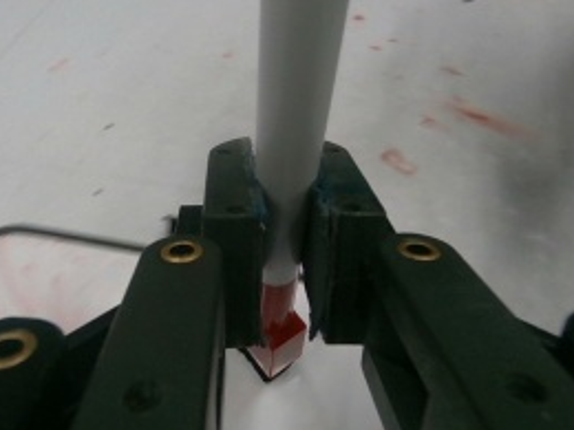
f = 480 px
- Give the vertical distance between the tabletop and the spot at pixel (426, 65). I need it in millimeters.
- It's 0 mm up.
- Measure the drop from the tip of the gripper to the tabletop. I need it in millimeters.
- The drop is 53 mm.
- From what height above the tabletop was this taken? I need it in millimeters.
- The camera is at 134 mm.
